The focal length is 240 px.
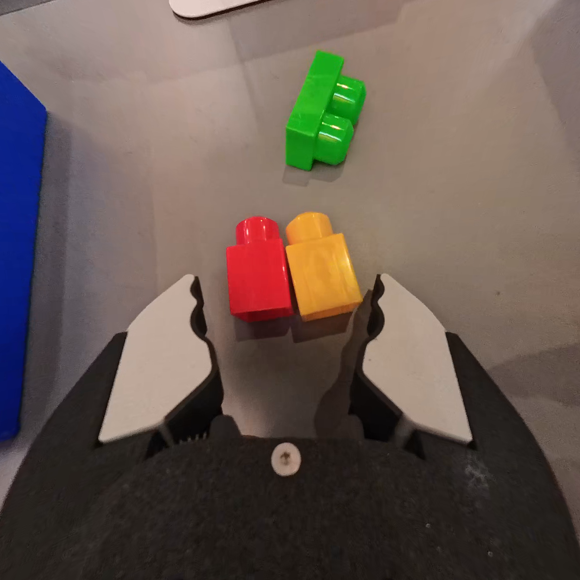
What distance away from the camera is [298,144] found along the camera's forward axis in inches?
6.07

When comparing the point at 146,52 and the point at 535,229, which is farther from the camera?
the point at 146,52

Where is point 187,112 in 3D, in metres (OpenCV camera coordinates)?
(-0.084, -0.146, 0.200)

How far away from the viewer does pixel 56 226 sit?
7.32 inches

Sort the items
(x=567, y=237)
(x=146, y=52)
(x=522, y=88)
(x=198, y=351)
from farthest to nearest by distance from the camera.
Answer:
(x=146, y=52) → (x=522, y=88) → (x=567, y=237) → (x=198, y=351)

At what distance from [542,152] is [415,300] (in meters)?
0.159

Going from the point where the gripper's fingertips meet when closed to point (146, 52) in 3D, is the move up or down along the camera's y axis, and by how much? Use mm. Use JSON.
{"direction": "up", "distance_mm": 208}

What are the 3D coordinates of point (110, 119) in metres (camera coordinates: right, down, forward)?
(-0.153, -0.145, 0.207)

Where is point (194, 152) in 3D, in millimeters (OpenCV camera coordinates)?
(-74, -107, 190)

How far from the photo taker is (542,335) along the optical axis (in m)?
0.134

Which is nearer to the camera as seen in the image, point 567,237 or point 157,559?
point 157,559

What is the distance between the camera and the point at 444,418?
60 mm

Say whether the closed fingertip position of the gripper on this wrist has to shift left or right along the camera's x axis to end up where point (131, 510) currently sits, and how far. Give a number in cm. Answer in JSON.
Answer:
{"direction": "left", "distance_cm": 2.7}

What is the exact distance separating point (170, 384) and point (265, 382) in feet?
0.273

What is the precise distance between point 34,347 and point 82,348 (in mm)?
35

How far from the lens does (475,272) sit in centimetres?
14.6

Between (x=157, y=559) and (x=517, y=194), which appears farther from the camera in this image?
(x=517, y=194)

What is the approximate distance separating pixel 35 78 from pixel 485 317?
0.422 meters

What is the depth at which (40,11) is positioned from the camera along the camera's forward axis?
25.4 centimetres

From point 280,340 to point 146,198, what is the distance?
14.8cm

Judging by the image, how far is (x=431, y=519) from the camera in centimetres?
4.1

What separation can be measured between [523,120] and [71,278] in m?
0.334

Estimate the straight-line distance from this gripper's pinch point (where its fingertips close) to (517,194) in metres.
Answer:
0.154

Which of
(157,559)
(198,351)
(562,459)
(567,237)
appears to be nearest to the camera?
(157,559)

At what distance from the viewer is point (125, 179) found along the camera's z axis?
7.49 inches

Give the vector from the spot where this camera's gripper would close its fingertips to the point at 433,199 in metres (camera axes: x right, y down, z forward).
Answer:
(0.096, -0.050, 0.017)

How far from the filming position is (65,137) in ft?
0.679
